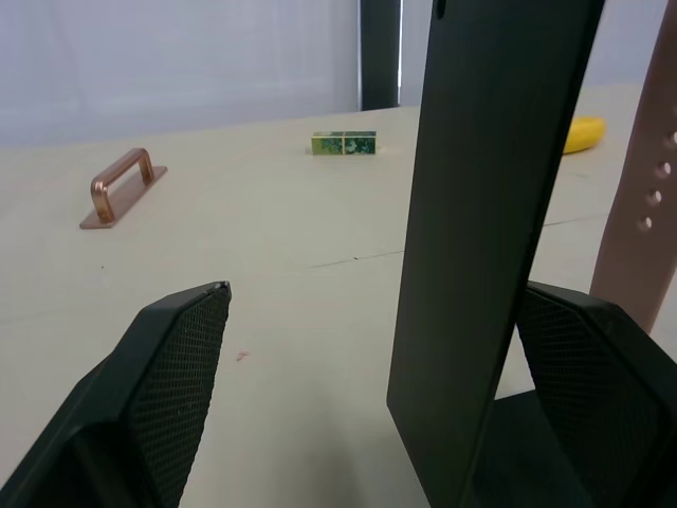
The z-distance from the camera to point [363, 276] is 25.9cm.
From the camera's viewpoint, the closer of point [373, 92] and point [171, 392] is point [171, 392].
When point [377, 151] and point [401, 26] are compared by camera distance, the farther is point [401, 26].
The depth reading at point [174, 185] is 41.3cm.
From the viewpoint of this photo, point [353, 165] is 43.3cm away.
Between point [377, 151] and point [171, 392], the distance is 42.6cm.
